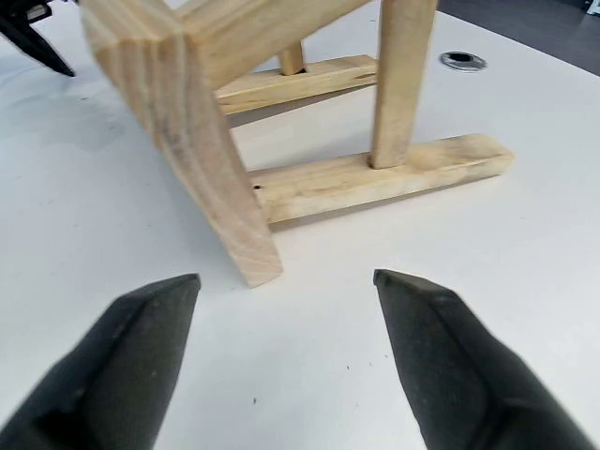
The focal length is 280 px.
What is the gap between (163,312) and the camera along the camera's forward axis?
0.077m

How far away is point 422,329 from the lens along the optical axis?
0.071m

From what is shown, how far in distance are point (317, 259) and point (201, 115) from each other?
0.121 m

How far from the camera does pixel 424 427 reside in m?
0.070

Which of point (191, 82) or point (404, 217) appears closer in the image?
point (191, 82)

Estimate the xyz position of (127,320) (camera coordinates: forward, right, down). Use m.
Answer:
(0.064, -0.038, 0.017)

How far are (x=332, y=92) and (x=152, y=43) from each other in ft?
0.915

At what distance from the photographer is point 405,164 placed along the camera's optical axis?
218 millimetres

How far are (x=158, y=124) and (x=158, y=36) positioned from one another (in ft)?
0.086

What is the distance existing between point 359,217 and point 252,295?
0.100 m

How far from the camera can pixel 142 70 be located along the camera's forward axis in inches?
3.48

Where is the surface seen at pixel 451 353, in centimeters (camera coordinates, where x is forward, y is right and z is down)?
(6.0, 3.3, 2.3)

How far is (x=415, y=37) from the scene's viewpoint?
0.156 m

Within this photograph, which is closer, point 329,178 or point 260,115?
point 329,178

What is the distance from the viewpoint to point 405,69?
0.550 ft

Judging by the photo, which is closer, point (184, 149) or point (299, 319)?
point (184, 149)

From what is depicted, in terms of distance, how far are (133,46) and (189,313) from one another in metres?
0.084

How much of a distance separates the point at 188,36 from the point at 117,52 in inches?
0.84

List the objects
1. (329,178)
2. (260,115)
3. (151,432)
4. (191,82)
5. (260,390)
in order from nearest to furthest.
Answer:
(151,432) → (191,82) → (260,390) → (329,178) → (260,115)

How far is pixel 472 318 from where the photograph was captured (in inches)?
2.50

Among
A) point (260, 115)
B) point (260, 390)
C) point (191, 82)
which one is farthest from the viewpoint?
point (260, 115)

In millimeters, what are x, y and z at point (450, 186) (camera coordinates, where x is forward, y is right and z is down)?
(232, 125, -49)

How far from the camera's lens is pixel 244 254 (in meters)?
0.162
